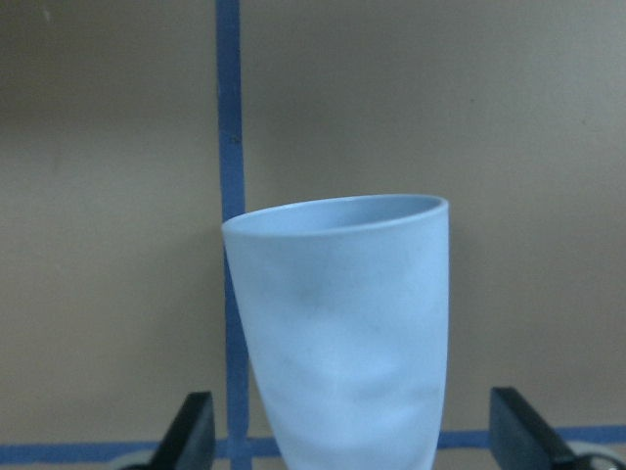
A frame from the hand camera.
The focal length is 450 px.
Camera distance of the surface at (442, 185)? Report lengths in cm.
Looks like 20.4 cm.
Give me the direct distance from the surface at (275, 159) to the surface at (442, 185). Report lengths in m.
The distance is about 0.076 m.
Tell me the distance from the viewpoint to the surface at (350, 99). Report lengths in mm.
That's 198 mm.
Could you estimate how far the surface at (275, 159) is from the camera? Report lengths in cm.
It's roughly 19.8 cm from the lens.
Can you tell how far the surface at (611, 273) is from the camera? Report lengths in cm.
It's 21.4 cm away.
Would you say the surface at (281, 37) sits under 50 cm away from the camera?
yes
